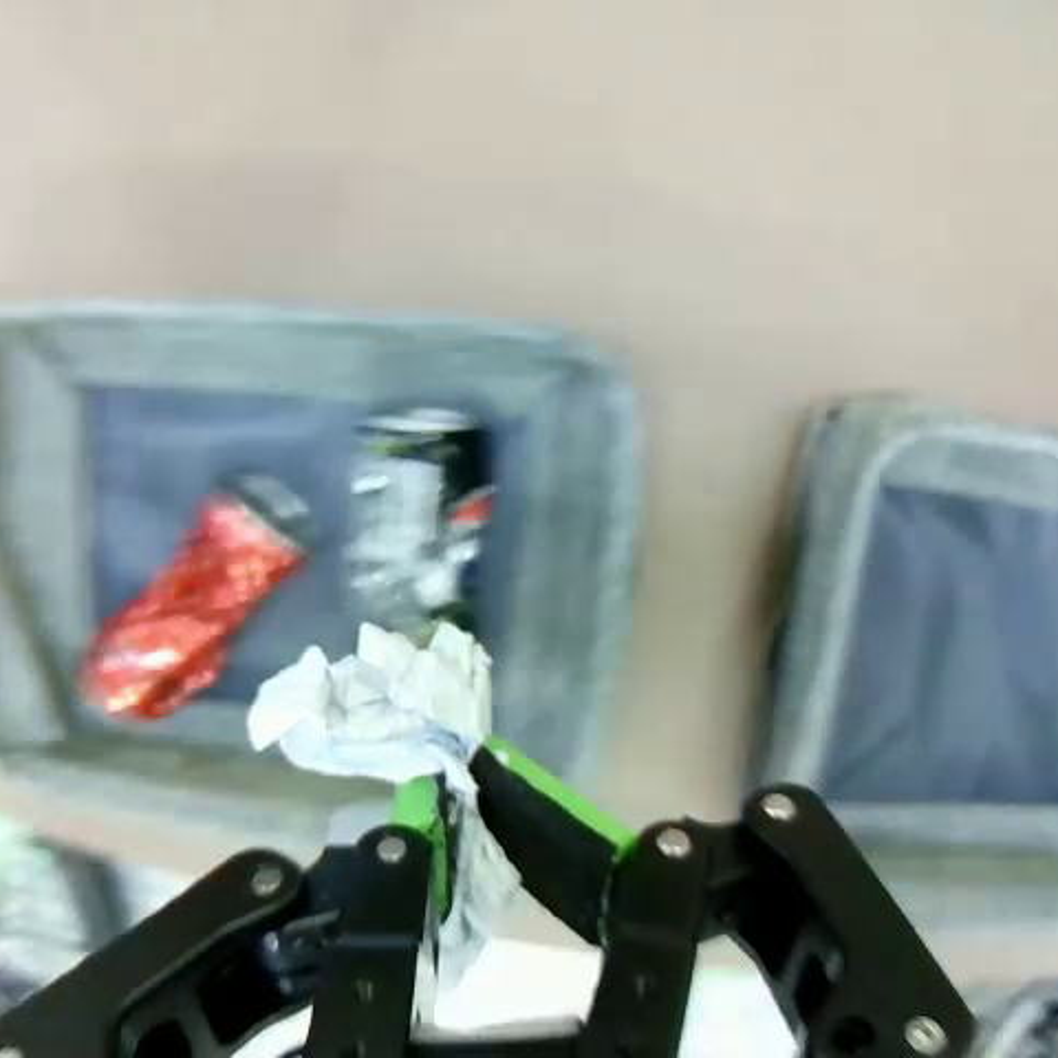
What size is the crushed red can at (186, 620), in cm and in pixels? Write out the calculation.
Real size ≈ 13.4 cm
Edges: (112, 713), (290, 491)
Size in pixels = √((290 − 112)² + (713 − 491)²) = 285 px
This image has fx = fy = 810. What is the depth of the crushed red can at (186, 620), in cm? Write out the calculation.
Distance = focal length × real size ÷ size in pixels = 810 × 13.4 ÷ 285 = 38.1 cm
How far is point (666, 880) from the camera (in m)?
0.094
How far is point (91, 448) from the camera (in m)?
0.375
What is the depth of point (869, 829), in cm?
34.8
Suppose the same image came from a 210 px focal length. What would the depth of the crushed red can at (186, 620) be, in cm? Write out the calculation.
Distance = focal length × real size ÷ size in pixels = 210 × 13.4 ÷ 285 = 9.9 cm
